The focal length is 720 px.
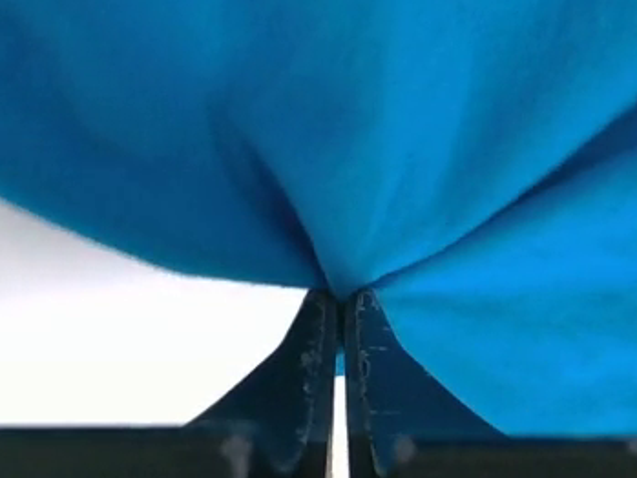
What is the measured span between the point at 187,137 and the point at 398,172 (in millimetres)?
46

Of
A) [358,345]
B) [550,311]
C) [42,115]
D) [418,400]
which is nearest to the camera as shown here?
[418,400]

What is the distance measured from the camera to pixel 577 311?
0.199 meters

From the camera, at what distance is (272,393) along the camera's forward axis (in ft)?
0.299

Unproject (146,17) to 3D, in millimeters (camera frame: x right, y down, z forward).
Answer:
(-31, -41, 131)

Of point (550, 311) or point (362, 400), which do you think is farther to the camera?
point (550, 311)

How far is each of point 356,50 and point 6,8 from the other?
0.064 meters

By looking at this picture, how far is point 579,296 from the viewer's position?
0.644 feet

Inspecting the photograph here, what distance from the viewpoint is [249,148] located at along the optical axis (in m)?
0.149

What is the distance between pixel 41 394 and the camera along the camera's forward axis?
0.171 metres

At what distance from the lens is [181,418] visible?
18.7 cm

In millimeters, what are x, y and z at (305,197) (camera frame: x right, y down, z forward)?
(-3, -9, 154)

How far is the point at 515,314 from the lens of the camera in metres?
0.194

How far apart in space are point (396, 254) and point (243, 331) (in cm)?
4.3

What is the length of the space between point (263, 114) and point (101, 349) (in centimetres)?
6.8

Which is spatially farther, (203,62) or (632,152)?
(632,152)

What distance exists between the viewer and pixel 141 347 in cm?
17.1

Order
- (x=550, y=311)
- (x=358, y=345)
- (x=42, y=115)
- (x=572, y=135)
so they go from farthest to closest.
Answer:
(x=550, y=311), (x=572, y=135), (x=42, y=115), (x=358, y=345)

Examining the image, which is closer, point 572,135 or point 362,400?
point 362,400

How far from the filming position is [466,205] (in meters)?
0.165

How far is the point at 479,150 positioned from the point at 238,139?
5.4 centimetres

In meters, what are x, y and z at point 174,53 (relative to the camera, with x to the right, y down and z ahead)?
(-0.027, -0.035, 0.135)
